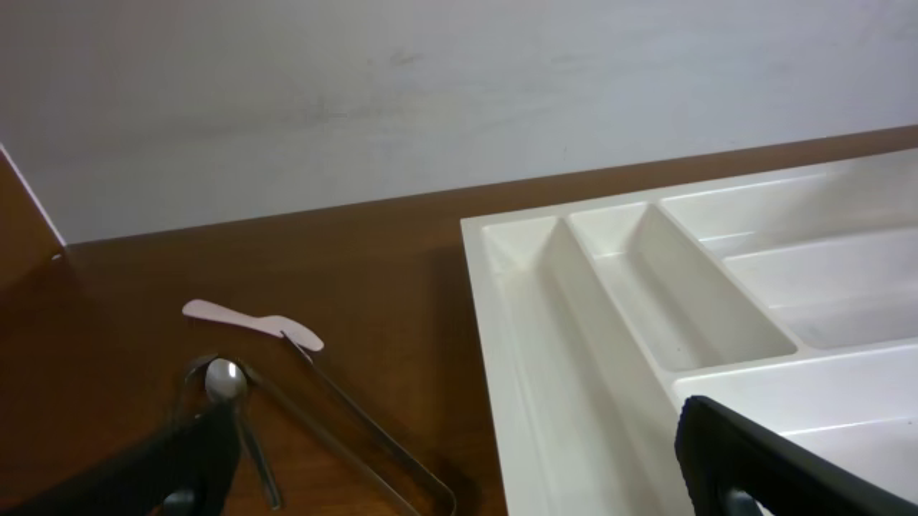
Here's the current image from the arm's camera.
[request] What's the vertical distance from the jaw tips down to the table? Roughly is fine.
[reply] 17 centimeters.
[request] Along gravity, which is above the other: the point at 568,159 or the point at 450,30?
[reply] The point at 450,30.
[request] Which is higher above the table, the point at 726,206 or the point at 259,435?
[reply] The point at 726,206.
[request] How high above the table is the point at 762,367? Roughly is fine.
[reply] 5 centimeters.
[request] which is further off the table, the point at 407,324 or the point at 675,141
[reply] The point at 675,141.
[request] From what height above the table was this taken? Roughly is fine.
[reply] 25 centimeters.
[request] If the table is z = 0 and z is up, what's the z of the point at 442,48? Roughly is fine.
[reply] 17 centimeters.
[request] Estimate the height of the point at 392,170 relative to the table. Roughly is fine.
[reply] 4 centimeters.
